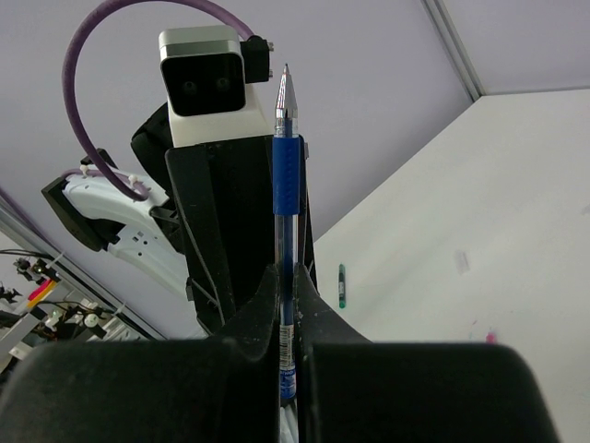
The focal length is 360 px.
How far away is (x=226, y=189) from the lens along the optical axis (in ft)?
0.637

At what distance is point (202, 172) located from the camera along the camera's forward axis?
186mm

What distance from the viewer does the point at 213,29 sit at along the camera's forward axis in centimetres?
18.7

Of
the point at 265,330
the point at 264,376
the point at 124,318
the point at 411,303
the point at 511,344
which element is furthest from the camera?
the point at 124,318

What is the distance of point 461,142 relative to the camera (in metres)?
0.785

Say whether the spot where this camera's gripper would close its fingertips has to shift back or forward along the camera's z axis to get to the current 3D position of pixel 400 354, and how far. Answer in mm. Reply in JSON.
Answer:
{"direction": "back", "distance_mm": 115}

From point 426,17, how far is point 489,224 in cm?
57.2

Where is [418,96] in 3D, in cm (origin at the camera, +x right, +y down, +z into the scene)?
(31.2, -31.5, 89.8)

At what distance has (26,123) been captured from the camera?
696 mm

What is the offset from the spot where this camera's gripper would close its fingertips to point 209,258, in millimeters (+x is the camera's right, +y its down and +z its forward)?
(-40, -3, 31)

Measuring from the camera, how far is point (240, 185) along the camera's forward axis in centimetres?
19.6

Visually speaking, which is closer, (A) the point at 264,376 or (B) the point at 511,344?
(A) the point at 264,376

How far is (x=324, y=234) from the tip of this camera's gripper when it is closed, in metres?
0.724

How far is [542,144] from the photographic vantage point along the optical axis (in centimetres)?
61.4

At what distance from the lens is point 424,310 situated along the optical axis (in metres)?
0.512

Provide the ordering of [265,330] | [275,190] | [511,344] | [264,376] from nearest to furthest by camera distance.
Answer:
[264,376] → [265,330] → [275,190] → [511,344]

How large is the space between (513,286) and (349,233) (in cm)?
38.3

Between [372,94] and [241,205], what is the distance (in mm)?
764

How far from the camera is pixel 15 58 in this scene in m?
0.663

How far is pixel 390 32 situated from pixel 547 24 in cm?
30.9

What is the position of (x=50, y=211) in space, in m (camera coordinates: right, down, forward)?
(-0.510, -0.022, 0.749)

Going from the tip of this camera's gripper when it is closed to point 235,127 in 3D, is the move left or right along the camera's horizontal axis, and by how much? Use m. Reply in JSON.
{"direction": "left", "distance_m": 0.031}

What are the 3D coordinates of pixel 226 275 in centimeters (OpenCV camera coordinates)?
(-3.3, 2.6, 18.0)

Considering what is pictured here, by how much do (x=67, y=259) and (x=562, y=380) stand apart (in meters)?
0.867

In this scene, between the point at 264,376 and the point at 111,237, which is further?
the point at 111,237

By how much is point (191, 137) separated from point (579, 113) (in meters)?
0.705

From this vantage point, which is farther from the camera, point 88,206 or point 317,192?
point 317,192
